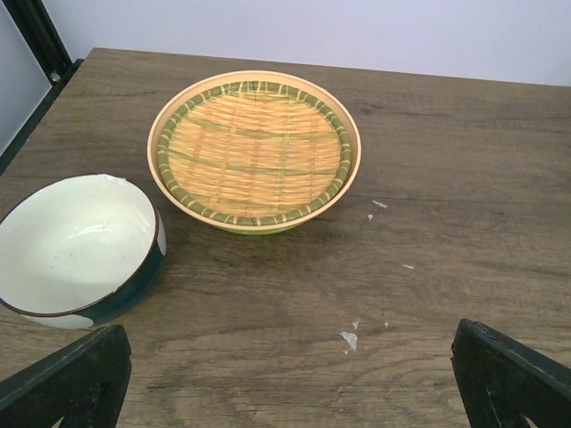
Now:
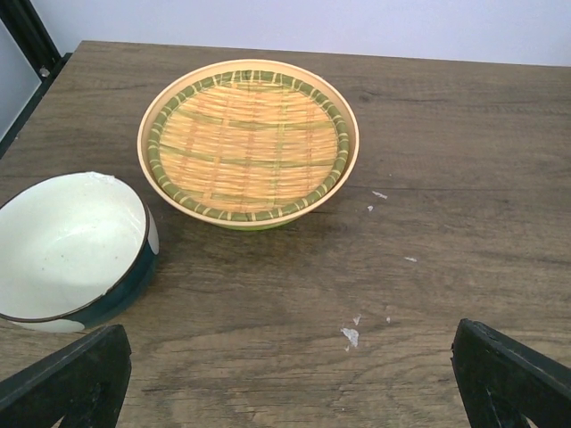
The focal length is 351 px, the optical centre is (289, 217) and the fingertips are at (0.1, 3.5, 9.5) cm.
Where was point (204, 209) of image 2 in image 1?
[211, 213]
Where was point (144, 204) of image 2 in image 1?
[153, 207]
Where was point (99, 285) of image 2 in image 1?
[107, 284]
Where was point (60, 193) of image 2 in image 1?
[71, 194]
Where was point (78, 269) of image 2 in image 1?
[87, 268]
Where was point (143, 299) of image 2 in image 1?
[149, 299]
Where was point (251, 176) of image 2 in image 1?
[256, 182]
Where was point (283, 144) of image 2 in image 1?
[287, 153]
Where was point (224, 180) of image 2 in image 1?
[230, 186]
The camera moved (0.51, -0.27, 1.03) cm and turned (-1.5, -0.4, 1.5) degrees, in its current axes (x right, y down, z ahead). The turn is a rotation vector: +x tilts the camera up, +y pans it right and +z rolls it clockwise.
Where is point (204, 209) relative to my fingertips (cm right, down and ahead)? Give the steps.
In image 1: (211, 213)
Lens distortion: small
Corrected for the turn = (211, 213) rotated by (1.5, 0.4, -1.5) degrees = (213, 206)
Shift in x = 213 − 204 = 9 px, too small to triangulate
Depth ≈ 27.4 cm
Right of the camera = (x − centre x) × depth ÷ focal length = (204 − 289) × 27.4 ÷ 351 = -6.6 cm
Down from the camera = (y − centre y) × depth ÷ focal length = (209 − 217) × 27.4 ÷ 351 = -0.6 cm
Offset = (right, down, depth) − fingertips = (-6.6, -0.6, 27.4) − (0.1, 3.5, 9.5) = (-6.7, -4.1, 17.9) cm
Would closing now pinch that exact spot? no
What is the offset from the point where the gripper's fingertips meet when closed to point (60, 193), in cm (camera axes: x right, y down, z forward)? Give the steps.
In image 1: (71, 194)
Lens distortion: small, but the shift is too small to rely on once the turn is undone
Depth ≈ 26.4 cm
Right of the camera ≈ -17.5 cm
Down from the camera ≈ -1.8 cm
Offset = (right, down, depth) − fingertips = (-17.5, -1.8, 26.4) − (0.1, 3.5, 9.5) = (-17.6, -5.3, 16.9) cm
Would closing now pinch that exact spot? no
